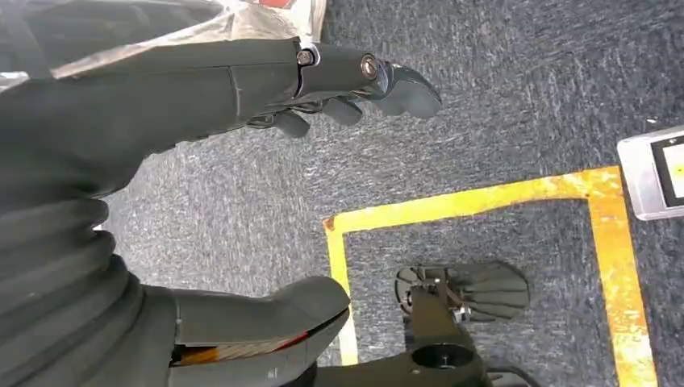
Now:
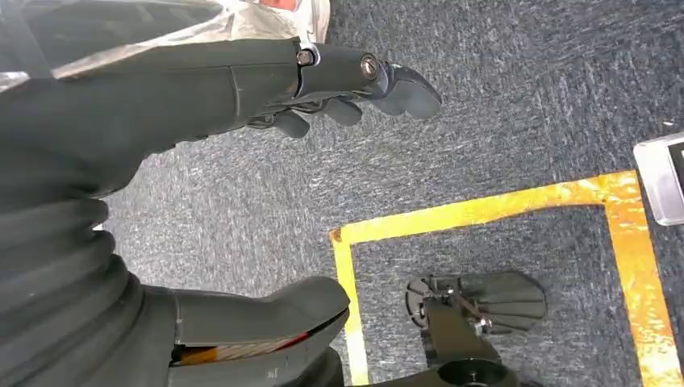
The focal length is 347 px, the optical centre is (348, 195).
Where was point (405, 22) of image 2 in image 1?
[400, 14]
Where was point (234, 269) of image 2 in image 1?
[230, 256]
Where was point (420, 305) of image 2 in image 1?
[408, 293]
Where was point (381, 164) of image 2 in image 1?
[373, 154]
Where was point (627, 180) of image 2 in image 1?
[610, 175]
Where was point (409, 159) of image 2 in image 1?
[401, 150]
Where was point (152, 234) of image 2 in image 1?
[150, 219]
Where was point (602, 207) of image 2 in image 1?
[585, 201]
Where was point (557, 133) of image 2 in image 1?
[545, 128]
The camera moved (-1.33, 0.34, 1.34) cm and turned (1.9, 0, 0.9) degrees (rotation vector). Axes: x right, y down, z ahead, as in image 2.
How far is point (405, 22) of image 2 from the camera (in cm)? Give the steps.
Same point in image 1: (400, 14)
Lens distortion: small
With the camera's turn undone = (400, 14) rotated by (-1.9, 0, -0.9) degrees = (396, 28)
Parallax in x = 396 - 405 = -9 px, too small to triangulate
Depth ≈ 64.9 cm
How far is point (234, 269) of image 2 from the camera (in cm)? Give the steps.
Same point in image 1: (230, 256)
Lens distortion: small
With the camera's turn undone = (230, 256) rotated by (-1.9, 0, -0.9) degrees = (230, 270)
Parallax in x = 230 - 234 = -4 px, too small to triangulate
Depth ≈ 82.1 cm
